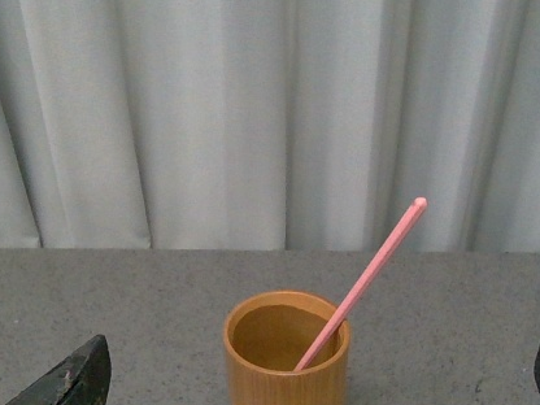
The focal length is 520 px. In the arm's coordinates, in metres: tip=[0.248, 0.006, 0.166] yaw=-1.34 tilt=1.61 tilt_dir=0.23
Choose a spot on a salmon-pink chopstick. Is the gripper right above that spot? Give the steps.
Salmon-pink chopstick: at (418, 207)
Spot straight below the gripper: below the picture
Offset right in the picture ≈ 0.075 m
Offset up in the picture ≈ 0.197 m
Picture right, in the arm's axes = (cos(yaw), sin(yaw)) = (cos(-1.34), sin(-1.34)) = (0.229, -0.973)
Picture up, in the arm's axes = (-sin(yaw), cos(yaw)) = (0.973, 0.229)
Move = offset right · picture right + offset up · picture up = 0.075 · (0.229, -0.973) + 0.197 · (0.973, 0.229) = (0.209, -0.028) m
New position = tip + move = (0.248, 0.006) + (0.209, -0.028) = (0.457, -0.022) m
Distance to move = √(0.209² + (-0.028)²) = 0.211 m
Lined up (within 0.02 m)? 0.211 ≥ 0.02, so no
